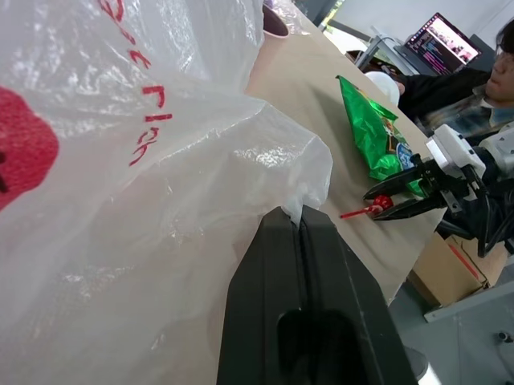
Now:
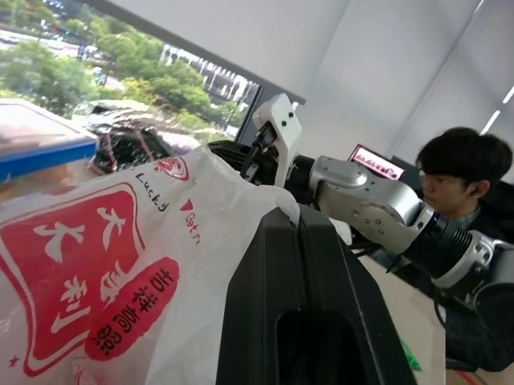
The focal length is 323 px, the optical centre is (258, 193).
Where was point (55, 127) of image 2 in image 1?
out of view
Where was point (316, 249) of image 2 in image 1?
on the gripper
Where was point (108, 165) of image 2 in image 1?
out of view
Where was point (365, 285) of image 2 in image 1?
on the gripper
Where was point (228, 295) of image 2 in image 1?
on the gripper
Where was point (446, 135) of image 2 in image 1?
out of view
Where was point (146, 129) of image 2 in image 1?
out of view
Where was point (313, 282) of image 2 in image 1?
on the gripper
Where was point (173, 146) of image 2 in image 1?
out of view
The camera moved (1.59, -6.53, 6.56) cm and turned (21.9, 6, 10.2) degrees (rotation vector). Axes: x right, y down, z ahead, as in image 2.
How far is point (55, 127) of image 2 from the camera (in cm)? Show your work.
In image 1: out of view, so can't triangulate
Depth by eye ≈ 41.4 cm
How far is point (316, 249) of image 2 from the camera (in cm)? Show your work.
In image 1: it moves with the camera, so can't triangulate
Depth by eye ≈ 6.9 cm
